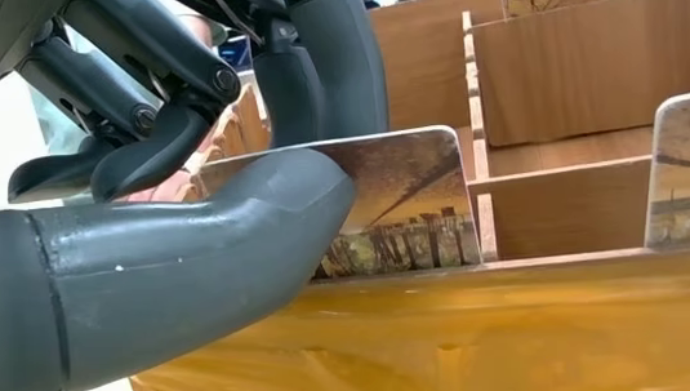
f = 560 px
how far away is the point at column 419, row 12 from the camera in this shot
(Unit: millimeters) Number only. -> 250
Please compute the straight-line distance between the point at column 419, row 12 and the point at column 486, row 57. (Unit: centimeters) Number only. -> 4.6
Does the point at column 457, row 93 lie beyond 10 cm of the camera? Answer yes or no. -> Yes
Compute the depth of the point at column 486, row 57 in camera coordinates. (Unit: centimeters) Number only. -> 22.1
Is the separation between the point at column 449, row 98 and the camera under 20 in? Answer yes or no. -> Yes
